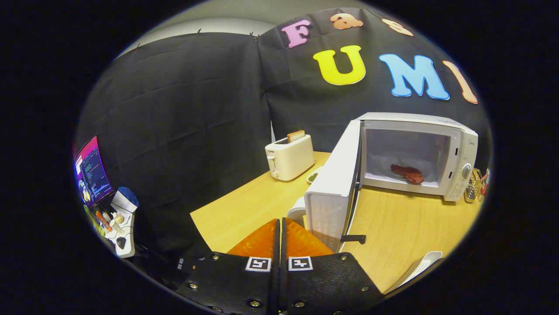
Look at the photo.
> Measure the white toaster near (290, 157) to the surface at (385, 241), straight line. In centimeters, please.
Somewhere around 44.8 cm.
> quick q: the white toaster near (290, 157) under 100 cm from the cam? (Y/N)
Y
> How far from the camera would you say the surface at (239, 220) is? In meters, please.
The surface at (239, 220) sits about 0.379 m away.
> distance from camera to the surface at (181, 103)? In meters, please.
Depth: 0.597 m.
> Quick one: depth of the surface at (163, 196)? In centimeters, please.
Somewhere near 61.7 cm.
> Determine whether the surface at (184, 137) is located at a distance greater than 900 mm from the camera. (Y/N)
N
